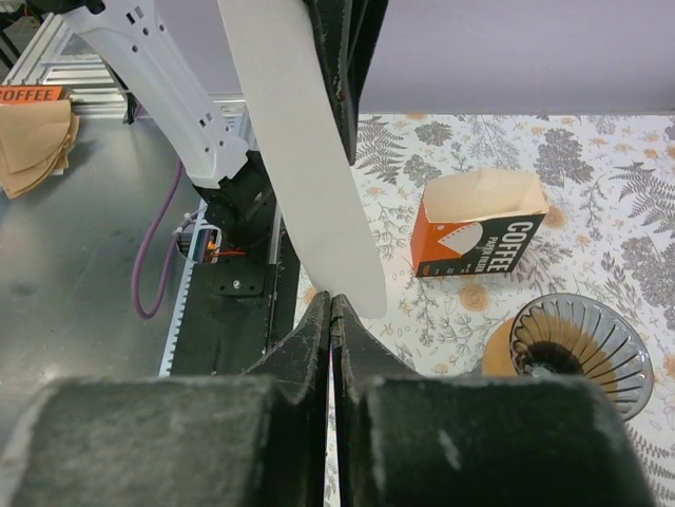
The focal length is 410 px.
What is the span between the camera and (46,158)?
2.169ft

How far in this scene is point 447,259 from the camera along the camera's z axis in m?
0.517

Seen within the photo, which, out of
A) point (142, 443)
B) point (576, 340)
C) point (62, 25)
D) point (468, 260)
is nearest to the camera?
point (142, 443)

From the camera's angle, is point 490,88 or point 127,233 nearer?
point 127,233

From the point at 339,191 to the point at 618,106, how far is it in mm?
836

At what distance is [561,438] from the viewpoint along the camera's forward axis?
0.103 feet

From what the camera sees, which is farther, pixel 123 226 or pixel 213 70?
pixel 213 70

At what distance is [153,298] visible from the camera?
1.816 feet

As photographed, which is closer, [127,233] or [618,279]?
[618,279]

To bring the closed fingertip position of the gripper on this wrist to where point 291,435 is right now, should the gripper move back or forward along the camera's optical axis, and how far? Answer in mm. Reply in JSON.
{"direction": "back", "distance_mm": 101}

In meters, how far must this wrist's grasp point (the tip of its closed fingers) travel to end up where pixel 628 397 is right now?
0.303

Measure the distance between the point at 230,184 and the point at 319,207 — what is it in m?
0.331

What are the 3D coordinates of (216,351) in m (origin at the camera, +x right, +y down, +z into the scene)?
(-0.148, 0.119, 0.511)

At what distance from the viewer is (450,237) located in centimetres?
47.6

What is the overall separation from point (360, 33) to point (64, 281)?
573 mm

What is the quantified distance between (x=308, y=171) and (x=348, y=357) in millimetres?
79

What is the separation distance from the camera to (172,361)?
507mm

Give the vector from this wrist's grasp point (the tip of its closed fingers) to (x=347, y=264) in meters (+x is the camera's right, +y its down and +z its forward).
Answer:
(0.007, -0.014, 0.012)

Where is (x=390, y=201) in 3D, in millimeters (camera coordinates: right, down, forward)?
(83, -81, 623)

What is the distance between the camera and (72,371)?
507 mm

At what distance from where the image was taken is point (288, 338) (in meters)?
0.103

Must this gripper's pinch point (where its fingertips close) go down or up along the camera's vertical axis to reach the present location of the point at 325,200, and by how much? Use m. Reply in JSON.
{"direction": "up", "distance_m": 0.038}

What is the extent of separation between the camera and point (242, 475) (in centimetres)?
3.0

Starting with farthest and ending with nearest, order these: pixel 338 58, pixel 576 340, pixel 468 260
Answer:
pixel 468 260, pixel 576 340, pixel 338 58

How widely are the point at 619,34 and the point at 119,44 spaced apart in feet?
2.358

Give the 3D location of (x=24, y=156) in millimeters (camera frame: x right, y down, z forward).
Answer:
(-492, -155, 647)

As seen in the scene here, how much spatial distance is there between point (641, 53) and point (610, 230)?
0.328 m
